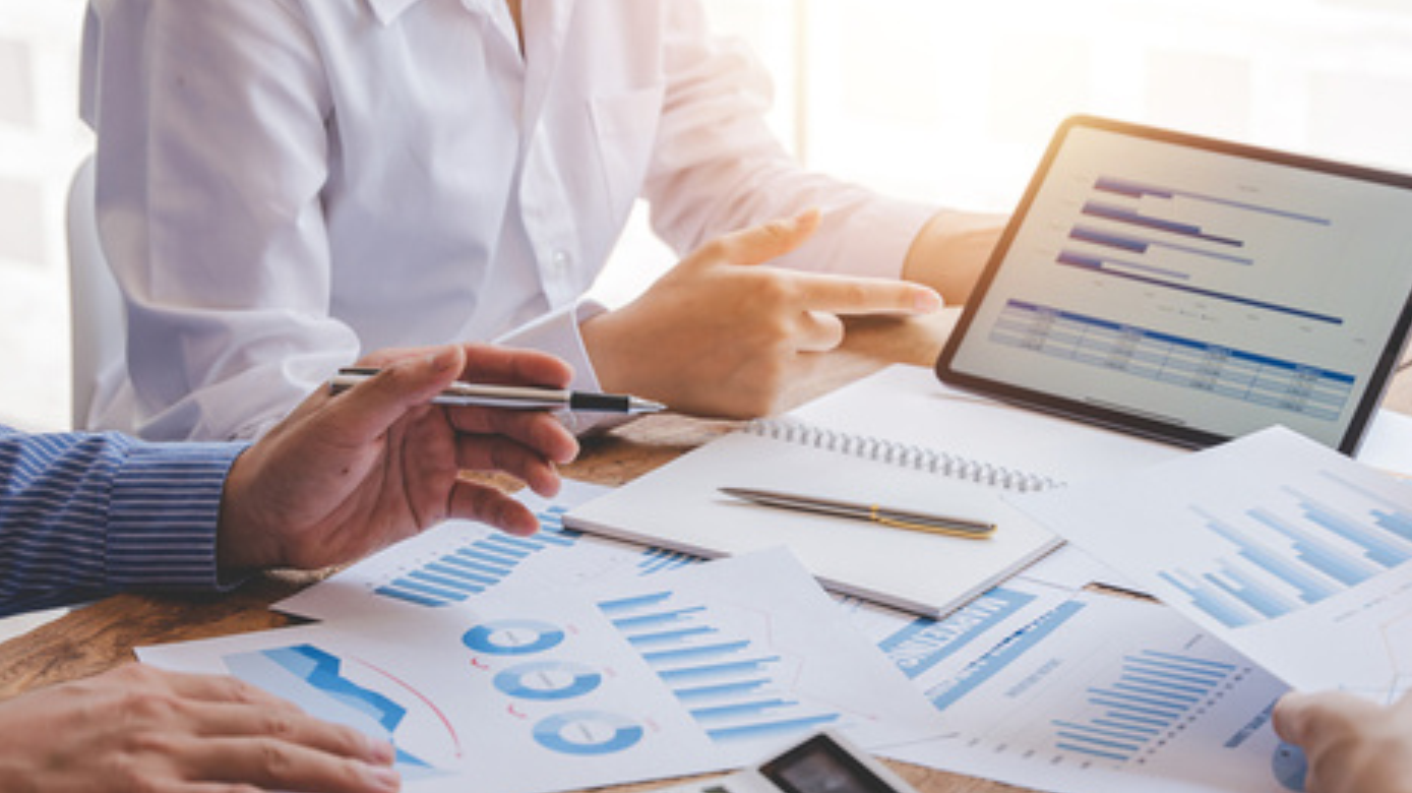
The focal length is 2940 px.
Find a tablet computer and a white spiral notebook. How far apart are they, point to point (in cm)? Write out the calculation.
Tablet computer: pixel (1200, 288), depth ≈ 119.4 cm
White spiral notebook: pixel (885, 471), depth ≈ 113.8 cm
Difference in the image plane ≈ 14.7 cm
Depth difference = 119.4 - 113.8 = 5.6 cm
Straight-line distance = √(difference in the image plane² + depth difference²) = √(14.7² + 5.6²) = 15.7 cm
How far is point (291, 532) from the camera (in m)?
1.033
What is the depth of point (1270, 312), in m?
1.177
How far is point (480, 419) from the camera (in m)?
1.073
